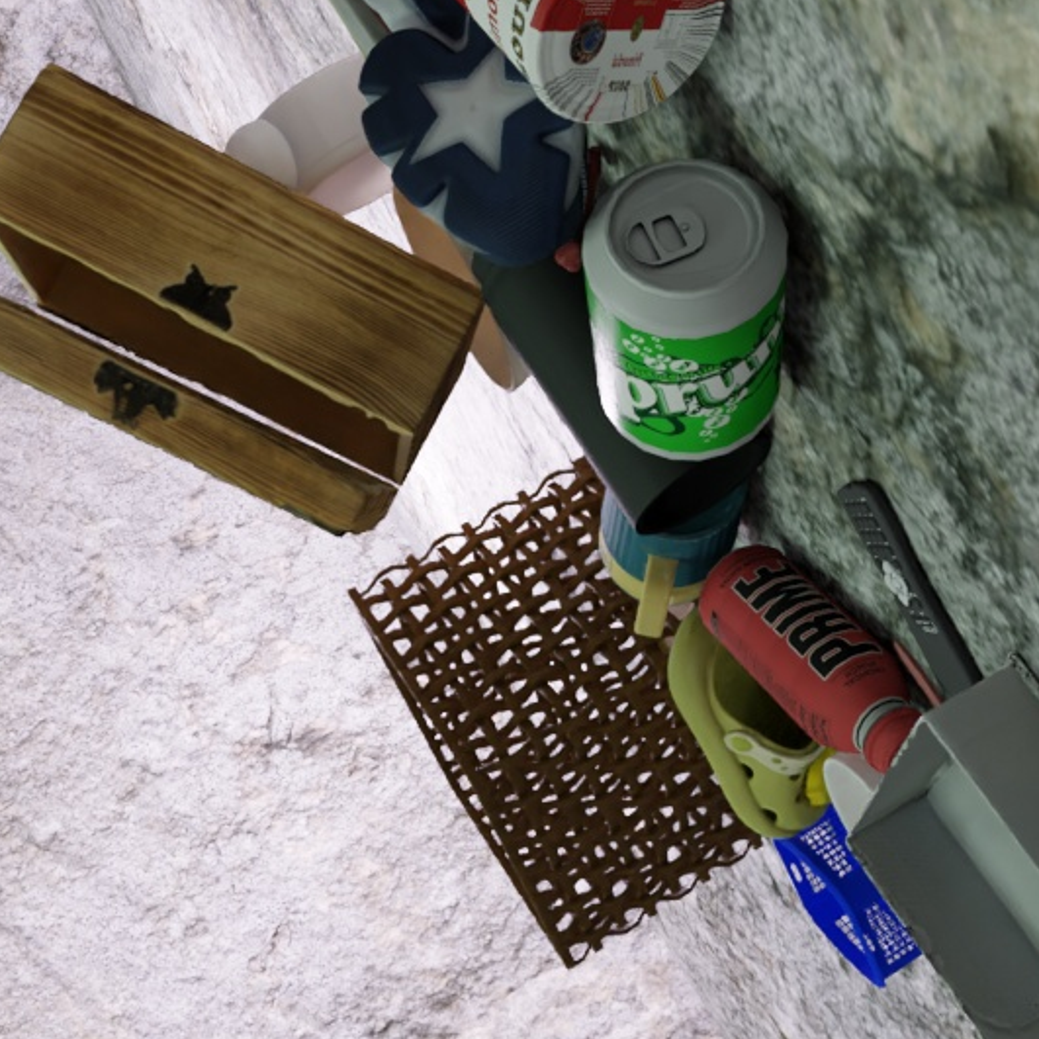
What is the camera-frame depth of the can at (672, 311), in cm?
81.1
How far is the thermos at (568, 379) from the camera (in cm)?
97.4
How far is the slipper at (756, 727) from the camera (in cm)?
113.5
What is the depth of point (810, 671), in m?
0.943
